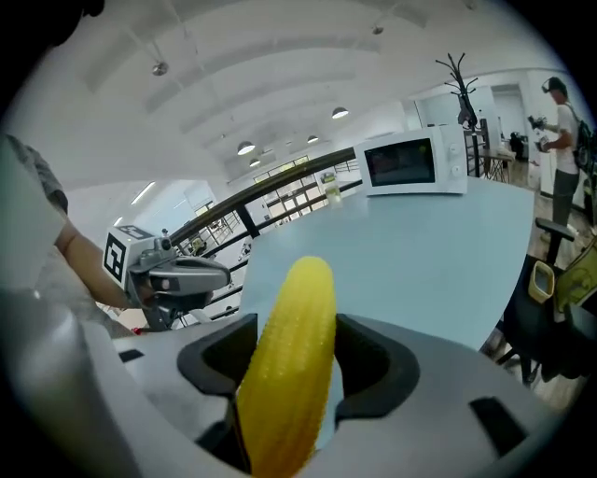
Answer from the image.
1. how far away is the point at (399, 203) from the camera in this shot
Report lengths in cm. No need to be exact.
The point at (399, 203) sits about 44 cm away.
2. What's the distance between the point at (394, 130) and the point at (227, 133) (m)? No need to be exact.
~5.32 m
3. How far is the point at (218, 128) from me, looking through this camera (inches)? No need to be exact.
The depth is 126 in.
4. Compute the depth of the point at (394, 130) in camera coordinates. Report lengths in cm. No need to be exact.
It's 324 cm away.
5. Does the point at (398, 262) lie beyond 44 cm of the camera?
Nope
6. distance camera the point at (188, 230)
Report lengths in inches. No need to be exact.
Looks like 29 in.
